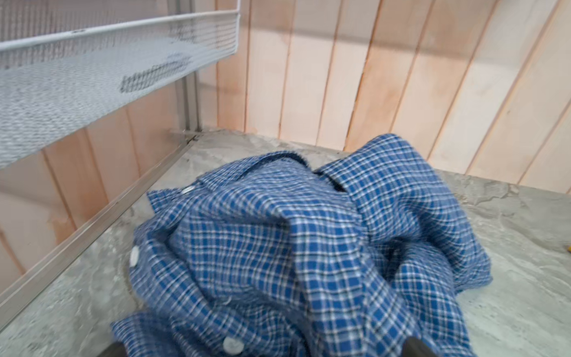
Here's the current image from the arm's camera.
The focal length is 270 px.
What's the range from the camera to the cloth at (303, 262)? That's 11.1 centimetres.
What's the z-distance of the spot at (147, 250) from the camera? Roughly 15.4 centimetres.
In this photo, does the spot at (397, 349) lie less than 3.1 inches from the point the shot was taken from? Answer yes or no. No
